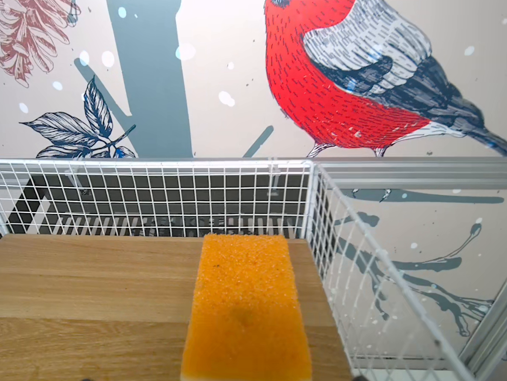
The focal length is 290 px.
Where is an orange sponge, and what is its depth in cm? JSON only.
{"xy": [246, 355], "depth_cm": 15.0}
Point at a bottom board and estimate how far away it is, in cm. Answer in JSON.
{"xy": [63, 309], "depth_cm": 20.3}
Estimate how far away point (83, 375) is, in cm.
16.4
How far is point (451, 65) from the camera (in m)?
0.37
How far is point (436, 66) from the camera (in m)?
0.37
